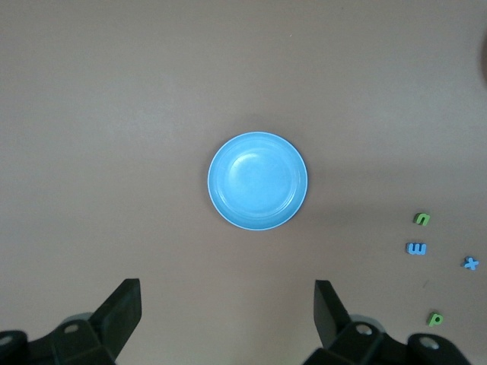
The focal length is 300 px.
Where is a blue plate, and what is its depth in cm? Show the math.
Location: (257, 175)
Endpoints: (208, 180), (307, 180)
Size in pixels = 307 − 208 = 99 px
True size ≈ 19.9 cm
Distance from the camera = focal length × true size / size in pixels = 300 × 19.9 / 99 = 60.3 cm
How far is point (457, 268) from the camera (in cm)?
64.0
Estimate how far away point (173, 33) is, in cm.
57.6
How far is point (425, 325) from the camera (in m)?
0.660
